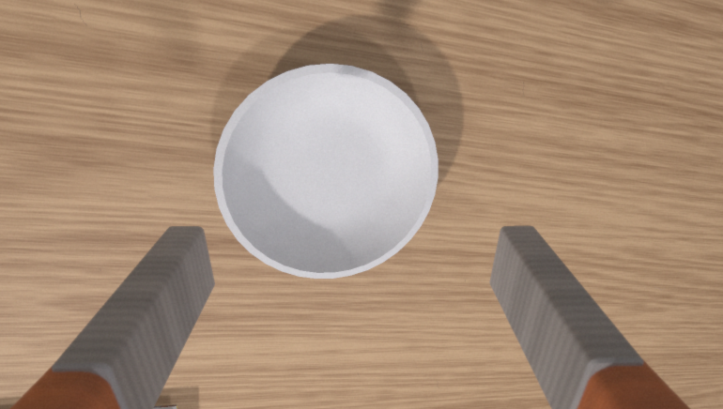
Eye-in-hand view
Q: how far away is the surface at <481, 183> from the camera in this shot
In cm, please. Number only.
A: 19.0
Q: how far away is the bowl at <326, 171> from the camera in this shot
In cm, please. Number only.
A: 16.9
Q: how far away is the surface at <252, 68> from the camera in this shot
In cm, please. Number only.
A: 15.1
Q: how far away is the surface at <447, 173> from the camera in this shot
In cm, please. Number only.
A: 18.4
Q: how far away is the surface at <83, 83> from the camera in this shot
In cm, please. Number only.
A: 14.3
